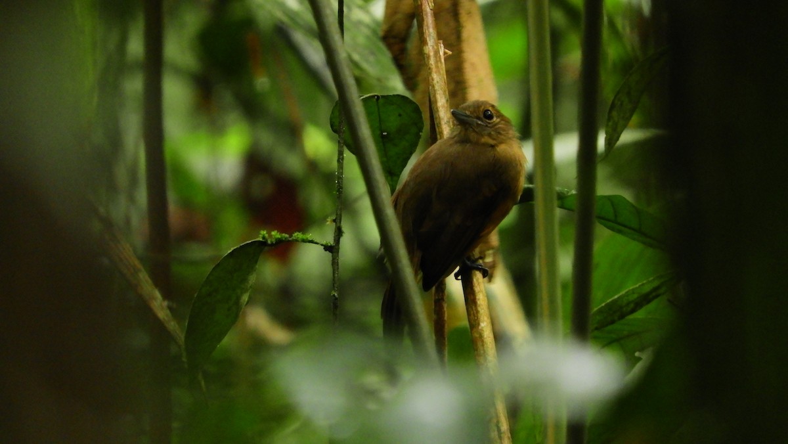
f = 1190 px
Input: From where this photo was taken, how far away is the green leaf located at (x=220, y=301) in centimetres? Return JSON.
Output: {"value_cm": 63.0}
Input: From where this photo was taken, how far away is the blurred foreground leaf located at (x=615, y=215) in centimetres? Return JSON.
Output: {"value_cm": 66.7}
Input: From where this photo was taken, how far away is the slender branch located at (x=138, y=277) in centimetres? Return JSON.
Output: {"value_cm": 61.6}
Input: From where this photo was taken, how far away is pixel (x=707, y=136) in centimetres? Return JSON.
Output: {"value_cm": 41.8}
Input: From where this photo was taken, how far away is pixel (x=21, y=118) in centimetres? Return JSON.
Output: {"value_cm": 49.8}
Input: From where this photo was taken, how far away is pixel (x=767, y=363) in centimetres? Return JSON.
Output: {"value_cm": 41.3}
Input: Need depth of pixel (x=1, y=163) from the camera. In centimetres, please. Return JSON.
Output: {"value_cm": 48.8}
